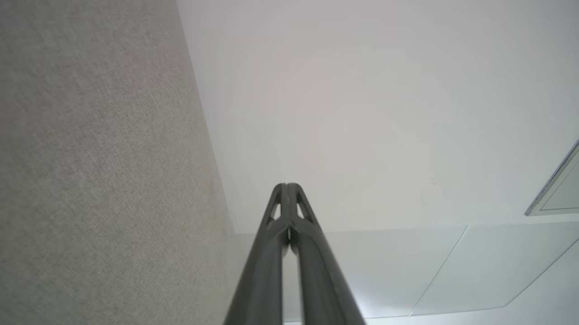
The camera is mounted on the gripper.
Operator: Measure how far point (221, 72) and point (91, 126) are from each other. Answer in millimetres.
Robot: Roughly 419 mm.
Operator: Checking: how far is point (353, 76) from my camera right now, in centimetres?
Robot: About 52.8 cm.
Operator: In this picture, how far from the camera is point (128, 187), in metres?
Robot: Its depth is about 0.196 m.
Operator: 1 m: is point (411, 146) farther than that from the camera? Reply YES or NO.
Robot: NO
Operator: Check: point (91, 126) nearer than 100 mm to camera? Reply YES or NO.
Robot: NO
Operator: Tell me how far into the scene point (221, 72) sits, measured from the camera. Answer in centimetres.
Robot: It's about 54.1 cm away.
